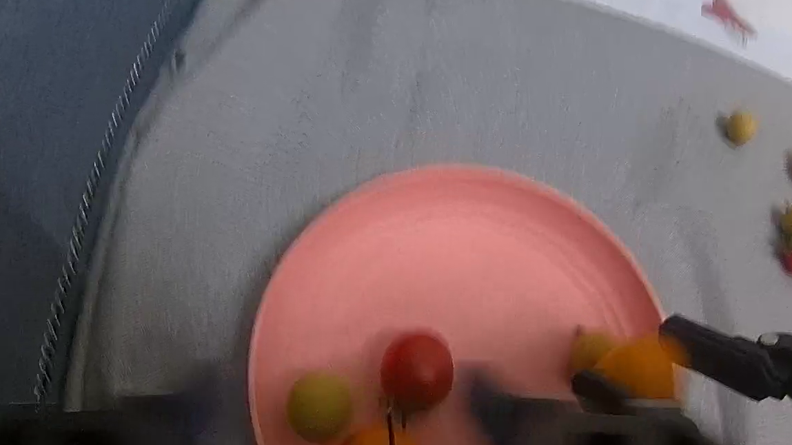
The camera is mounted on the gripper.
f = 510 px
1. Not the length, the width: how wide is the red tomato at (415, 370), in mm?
31
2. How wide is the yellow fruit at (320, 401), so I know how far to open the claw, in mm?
26
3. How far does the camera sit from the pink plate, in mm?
246
